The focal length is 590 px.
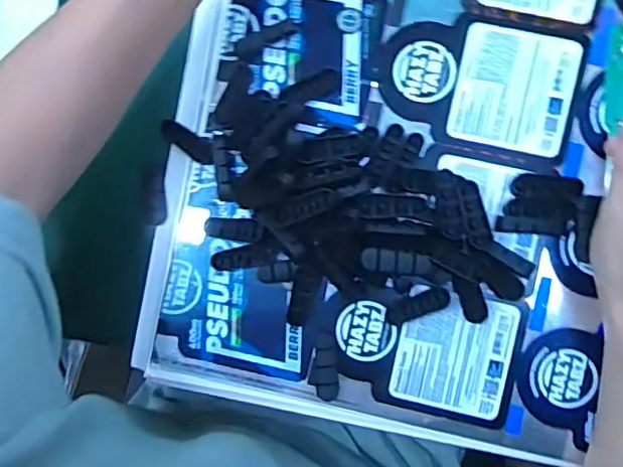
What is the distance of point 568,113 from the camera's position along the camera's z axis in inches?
16.57

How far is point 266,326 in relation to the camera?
435 mm

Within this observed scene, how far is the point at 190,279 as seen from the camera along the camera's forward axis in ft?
1.446

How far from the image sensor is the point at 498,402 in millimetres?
423

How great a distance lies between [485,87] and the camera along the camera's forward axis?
425mm

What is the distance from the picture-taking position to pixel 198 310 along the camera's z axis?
439 millimetres

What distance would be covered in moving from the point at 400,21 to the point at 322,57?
0.201 ft

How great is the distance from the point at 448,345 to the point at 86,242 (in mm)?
289

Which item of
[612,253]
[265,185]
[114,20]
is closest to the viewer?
[114,20]

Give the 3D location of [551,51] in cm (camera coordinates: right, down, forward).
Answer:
(17.1, -12.9, 42.2)

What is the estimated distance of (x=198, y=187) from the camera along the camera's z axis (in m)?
0.445

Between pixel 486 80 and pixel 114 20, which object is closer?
pixel 114 20

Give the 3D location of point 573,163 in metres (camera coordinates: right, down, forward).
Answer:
(0.185, -0.049, 0.419)

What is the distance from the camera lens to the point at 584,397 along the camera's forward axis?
420 mm

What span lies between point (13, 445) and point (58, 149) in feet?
0.522

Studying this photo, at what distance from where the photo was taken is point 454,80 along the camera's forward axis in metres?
0.427

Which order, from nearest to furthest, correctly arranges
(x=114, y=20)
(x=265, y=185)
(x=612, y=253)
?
(x=114, y=20) → (x=612, y=253) → (x=265, y=185)

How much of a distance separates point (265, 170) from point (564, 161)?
21.2 centimetres

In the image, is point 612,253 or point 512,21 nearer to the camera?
point 612,253

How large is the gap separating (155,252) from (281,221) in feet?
0.350

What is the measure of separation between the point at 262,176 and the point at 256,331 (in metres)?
0.114

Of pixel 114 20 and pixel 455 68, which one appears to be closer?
pixel 114 20

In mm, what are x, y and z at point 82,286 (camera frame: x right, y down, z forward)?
(-184, 42, 476)
